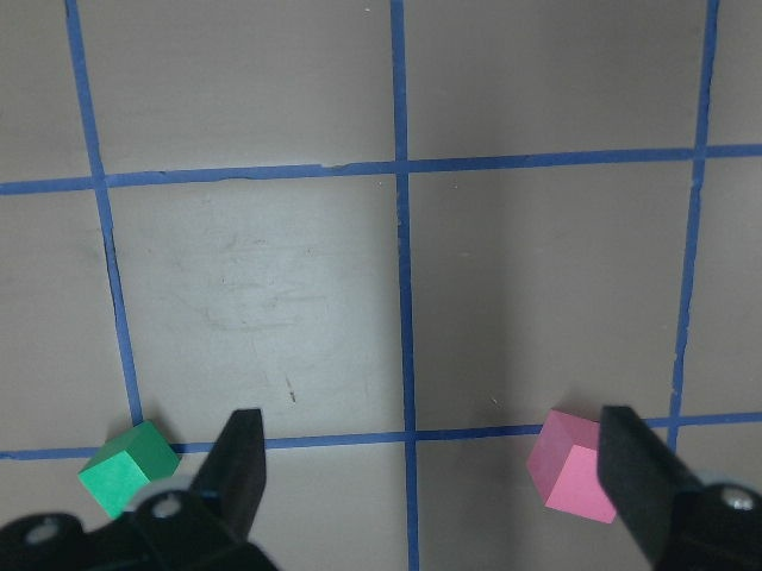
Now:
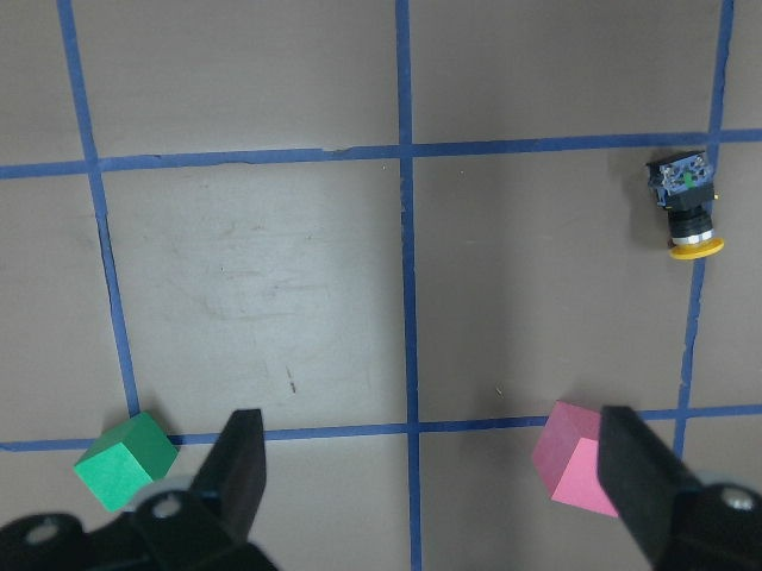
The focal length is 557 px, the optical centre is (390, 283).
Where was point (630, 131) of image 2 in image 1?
[619, 147]
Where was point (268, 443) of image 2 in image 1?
[268, 450]
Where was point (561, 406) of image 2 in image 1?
[555, 414]
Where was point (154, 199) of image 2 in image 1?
[158, 213]
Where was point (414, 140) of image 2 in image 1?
[410, 157]
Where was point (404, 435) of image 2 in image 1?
[401, 444]
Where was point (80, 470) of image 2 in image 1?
[84, 478]
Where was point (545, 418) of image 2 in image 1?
[540, 426]
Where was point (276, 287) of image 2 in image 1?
[276, 298]
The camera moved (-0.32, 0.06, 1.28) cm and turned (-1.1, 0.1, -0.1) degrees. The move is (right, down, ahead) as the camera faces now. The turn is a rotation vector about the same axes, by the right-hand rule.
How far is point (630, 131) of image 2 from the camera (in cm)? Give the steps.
Same point in image 1: (619, 147)
Lens distortion: small
Without the rotation = (619, 147) rotated by (1.1, -0.1, 0.1) degrees = (619, 136)
Shift in x = 619 - 630 = -11 px
Pixels from centre = 619 - 390 = 229 px
Depth = (focal length * move right - pixels from centre * move ahead) / shift = (557 * (-0.32) - 229 * 1.28) / (-11) = (-178.24 - 293.12) / (-11) = -471.36 / (-11) = 42.9 cm
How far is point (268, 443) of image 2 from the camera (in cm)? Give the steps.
Same point in image 1: (268, 450)
Lens distortion: small
Without the rotation = (268, 450) rotated by (1.1, -0.1, 0.1) degrees = (267, 438)
Shift in y = 438 - 443 = -5 px, too small to triangulate
Estimated depth ≈ 48.9 cm
